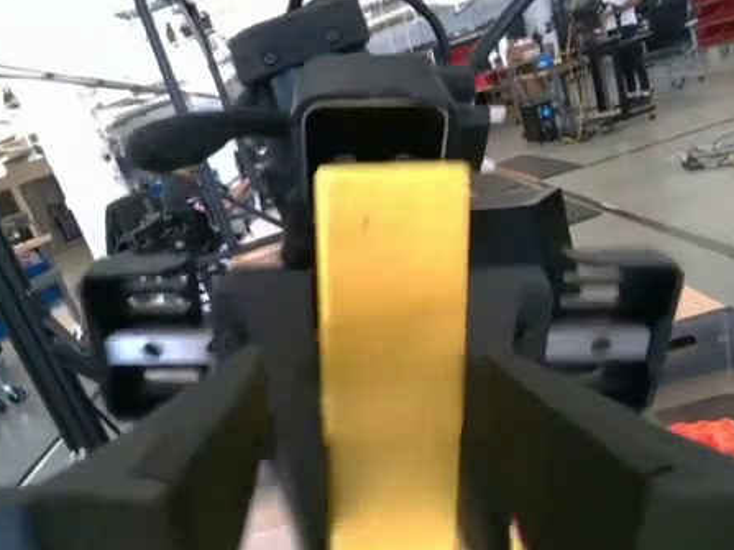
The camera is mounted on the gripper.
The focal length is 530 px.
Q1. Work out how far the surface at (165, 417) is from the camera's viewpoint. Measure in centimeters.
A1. 7.2 centimeters

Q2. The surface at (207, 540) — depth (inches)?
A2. 2.8 inches

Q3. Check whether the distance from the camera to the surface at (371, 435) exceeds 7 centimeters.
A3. yep

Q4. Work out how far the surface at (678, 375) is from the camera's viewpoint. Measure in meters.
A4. 0.516 meters

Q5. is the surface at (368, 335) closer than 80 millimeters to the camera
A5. nope

